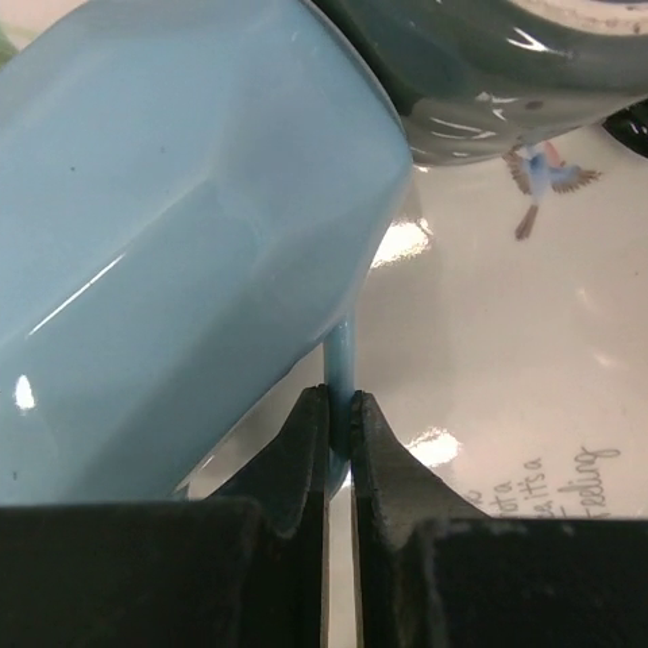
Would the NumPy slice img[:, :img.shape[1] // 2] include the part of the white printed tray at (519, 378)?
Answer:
no
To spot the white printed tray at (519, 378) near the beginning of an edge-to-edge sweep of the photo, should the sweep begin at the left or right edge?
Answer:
right
